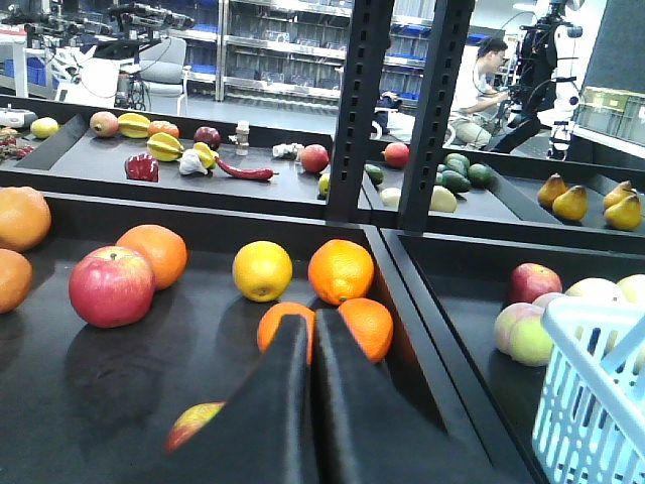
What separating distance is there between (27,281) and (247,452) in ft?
2.07

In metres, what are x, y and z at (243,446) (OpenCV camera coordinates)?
(-0.009, 0.030, 0.067)

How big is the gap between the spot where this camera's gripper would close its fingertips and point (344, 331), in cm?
1.8

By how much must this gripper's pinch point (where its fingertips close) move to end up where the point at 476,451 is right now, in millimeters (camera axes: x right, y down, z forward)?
(128, 150, 274)

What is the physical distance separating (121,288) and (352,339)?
0.52 m

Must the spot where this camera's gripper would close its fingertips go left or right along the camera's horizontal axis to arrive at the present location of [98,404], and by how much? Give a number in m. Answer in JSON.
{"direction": "left", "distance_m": 0.204}

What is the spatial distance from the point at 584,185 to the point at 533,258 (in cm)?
97.1

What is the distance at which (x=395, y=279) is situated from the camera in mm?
673

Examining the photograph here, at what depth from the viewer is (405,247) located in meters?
0.84

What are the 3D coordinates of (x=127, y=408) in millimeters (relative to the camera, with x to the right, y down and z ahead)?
(-176, 179, 479)

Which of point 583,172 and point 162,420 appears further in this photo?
point 583,172

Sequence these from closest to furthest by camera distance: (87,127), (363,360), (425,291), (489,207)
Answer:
(363,360)
(425,291)
(489,207)
(87,127)

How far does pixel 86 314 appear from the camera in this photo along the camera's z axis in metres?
0.57

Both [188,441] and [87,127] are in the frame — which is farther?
[87,127]

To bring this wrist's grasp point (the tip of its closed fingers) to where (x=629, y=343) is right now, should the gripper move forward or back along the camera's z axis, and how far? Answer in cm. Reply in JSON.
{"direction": "forward", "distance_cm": 23.1}

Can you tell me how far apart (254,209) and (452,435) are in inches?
23.20

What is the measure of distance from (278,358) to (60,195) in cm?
81.6

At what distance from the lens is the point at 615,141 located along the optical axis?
7.896 ft

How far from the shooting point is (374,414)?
0.08 meters

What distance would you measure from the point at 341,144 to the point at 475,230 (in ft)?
1.07

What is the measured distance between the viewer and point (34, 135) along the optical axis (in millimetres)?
1369

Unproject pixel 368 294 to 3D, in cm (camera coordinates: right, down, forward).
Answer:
(8.2, 10.8, 72.6)

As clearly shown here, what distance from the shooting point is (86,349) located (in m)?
0.56

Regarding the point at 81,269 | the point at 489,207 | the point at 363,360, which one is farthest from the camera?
the point at 489,207

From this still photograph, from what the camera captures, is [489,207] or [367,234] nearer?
[367,234]

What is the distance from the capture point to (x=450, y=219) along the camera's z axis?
93.9 centimetres

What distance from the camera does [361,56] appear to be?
76.4cm
